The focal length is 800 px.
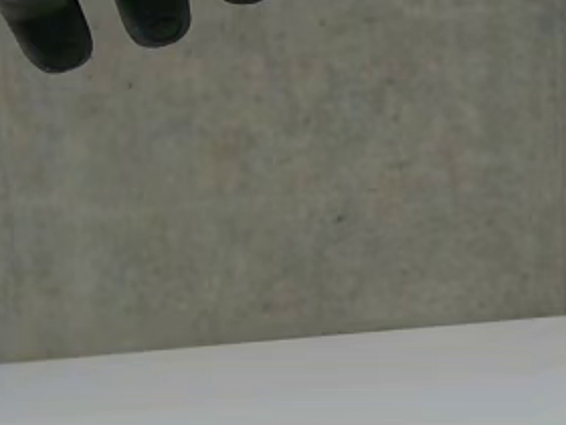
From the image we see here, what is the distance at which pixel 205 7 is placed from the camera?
66.5 cm

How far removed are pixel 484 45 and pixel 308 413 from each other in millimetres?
351

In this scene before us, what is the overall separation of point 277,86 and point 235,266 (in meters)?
0.154

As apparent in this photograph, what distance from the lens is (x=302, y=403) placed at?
0.515 meters

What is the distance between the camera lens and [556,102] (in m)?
0.666

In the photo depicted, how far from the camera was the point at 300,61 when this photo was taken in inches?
26.29

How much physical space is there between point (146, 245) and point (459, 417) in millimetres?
327

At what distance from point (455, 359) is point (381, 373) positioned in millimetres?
62

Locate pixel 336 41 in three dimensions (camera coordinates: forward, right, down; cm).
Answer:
(66.5, 4.6, -13.9)

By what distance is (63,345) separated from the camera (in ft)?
2.279

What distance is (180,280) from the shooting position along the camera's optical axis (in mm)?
687

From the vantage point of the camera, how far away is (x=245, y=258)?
2.246 feet

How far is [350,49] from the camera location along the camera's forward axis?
666 mm

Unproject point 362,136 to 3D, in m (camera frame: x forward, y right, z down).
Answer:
(0.673, 0.068, -0.063)

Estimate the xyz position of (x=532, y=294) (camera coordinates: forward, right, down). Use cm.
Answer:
(68.2, 22.2, 7.2)

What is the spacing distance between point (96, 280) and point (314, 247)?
0.601 feet

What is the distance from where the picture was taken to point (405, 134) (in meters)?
0.671

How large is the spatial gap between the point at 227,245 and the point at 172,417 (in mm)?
199
